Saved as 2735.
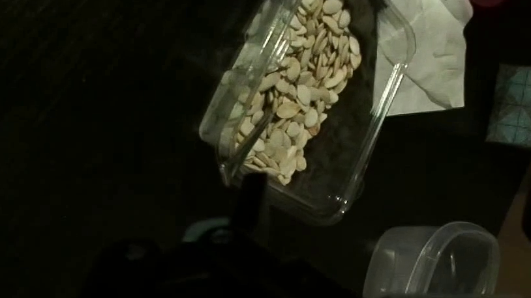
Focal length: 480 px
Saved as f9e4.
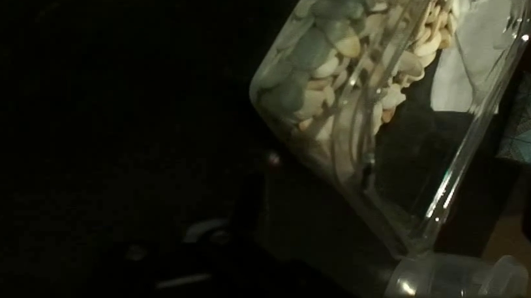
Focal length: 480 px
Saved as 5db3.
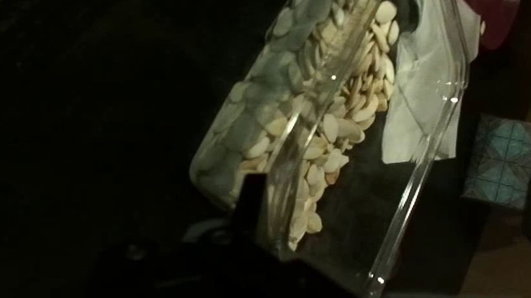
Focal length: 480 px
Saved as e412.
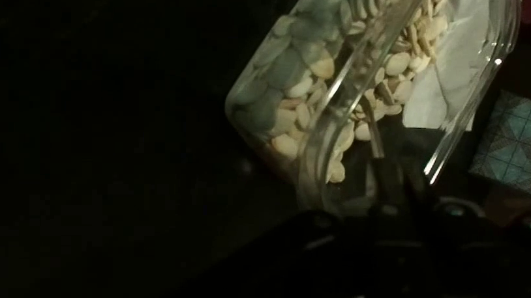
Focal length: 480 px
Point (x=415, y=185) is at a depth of 14.3 centimetres.
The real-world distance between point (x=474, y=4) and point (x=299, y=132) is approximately 24.8 centimetres.
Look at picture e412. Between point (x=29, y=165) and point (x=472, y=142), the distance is 49.2 centimetres.
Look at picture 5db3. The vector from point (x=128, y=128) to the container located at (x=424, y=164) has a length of 18.3 centimetres.
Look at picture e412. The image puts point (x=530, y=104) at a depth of 52.7 centimetres.
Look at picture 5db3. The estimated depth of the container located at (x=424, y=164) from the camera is 29.3 centimetres.
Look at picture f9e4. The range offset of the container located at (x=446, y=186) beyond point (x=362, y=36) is 5.5 centimetres.
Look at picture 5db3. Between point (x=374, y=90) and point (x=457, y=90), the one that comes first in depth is point (x=374, y=90).
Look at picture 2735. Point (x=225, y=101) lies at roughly 33.5 centimetres from the camera.
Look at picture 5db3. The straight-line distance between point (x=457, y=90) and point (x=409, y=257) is 17.3 centimetres.
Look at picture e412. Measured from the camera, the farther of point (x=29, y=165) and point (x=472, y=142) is point (x=472, y=142).
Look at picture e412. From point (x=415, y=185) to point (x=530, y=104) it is 46.7 centimetres.
